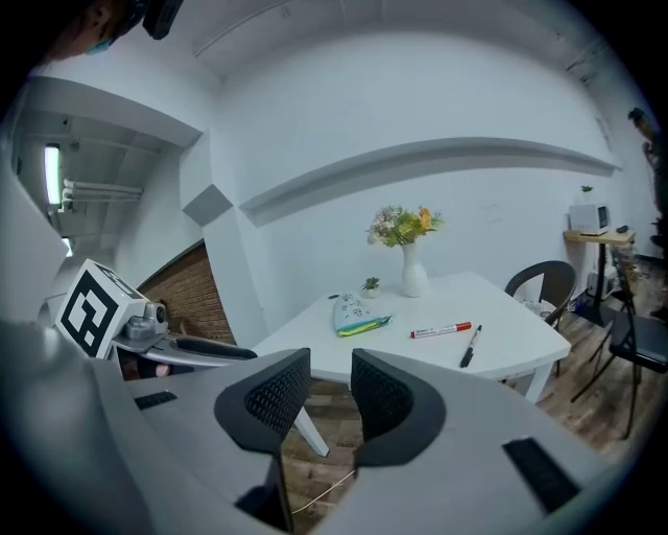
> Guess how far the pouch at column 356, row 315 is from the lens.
45.8 centimeters
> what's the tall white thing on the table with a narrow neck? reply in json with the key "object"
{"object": "vase"}
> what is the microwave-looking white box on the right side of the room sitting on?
it's sitting on a small wooden-topped table.
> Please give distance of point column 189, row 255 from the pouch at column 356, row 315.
177.0 centimeters
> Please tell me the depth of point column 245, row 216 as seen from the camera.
97.5 centimeters
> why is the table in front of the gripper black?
it's not black, it's white
